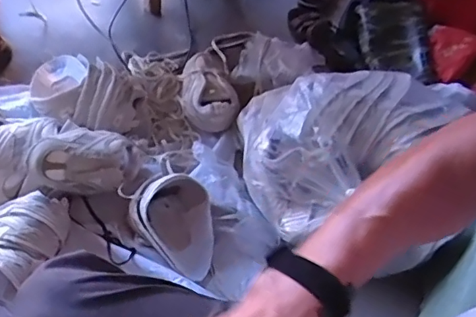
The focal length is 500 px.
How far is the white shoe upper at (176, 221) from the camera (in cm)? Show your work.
Edges: (184, 173), (185, 277)
Physical size ≈ 20.7 cm
Apparent size = sqrt((185 - 184)^2 + (277 - 173)^2) = 104 px
Distance from the camera = focal length * physical size / apparent size = 500 * 20.7 / 104 = 99.5 cm
